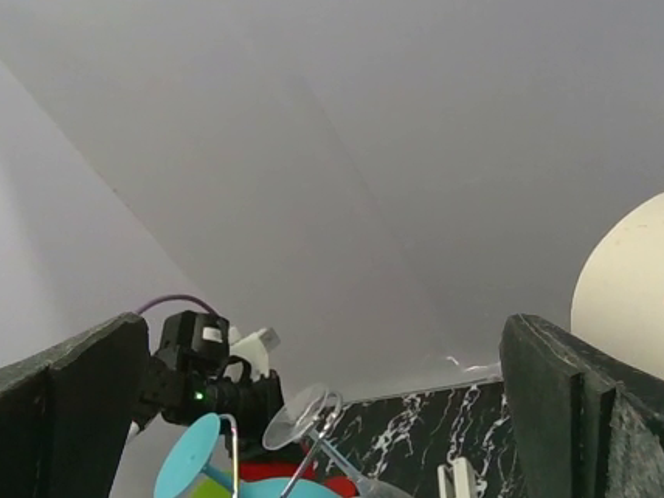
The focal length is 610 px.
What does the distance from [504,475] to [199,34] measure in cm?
66.4

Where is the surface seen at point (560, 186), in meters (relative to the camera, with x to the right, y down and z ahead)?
(0.263, -0.071, 0.692)

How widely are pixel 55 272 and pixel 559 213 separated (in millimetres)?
707

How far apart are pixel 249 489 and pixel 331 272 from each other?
0.48m

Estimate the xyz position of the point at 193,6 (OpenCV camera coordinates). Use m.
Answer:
(-0.172, -0.300, 0.765)

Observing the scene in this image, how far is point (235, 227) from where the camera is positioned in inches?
37.90

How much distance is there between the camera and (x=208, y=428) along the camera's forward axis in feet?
1.55

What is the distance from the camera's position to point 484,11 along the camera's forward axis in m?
0.62

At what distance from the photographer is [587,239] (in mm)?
714

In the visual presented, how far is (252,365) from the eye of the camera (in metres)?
0.74

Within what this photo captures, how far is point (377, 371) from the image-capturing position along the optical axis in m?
1.01

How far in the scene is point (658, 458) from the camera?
0.07 m

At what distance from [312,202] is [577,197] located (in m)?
0.36

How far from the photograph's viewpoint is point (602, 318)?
0.51m

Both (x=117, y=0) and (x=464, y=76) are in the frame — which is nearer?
(x=464, y=76)

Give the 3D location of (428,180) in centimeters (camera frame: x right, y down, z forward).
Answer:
(12.2, -8.5, 76.5)

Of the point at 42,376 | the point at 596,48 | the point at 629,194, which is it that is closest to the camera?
the point at 42,376

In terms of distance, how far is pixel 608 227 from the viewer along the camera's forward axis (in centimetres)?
69.2

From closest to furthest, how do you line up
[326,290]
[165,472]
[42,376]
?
[42,376]
[165,472]
[326,290]

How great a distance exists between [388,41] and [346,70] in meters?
0.07

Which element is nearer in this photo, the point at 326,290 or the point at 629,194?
the point at 629,194

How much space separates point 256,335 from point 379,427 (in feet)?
1.01

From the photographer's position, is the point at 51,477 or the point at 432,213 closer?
the point at 51,477
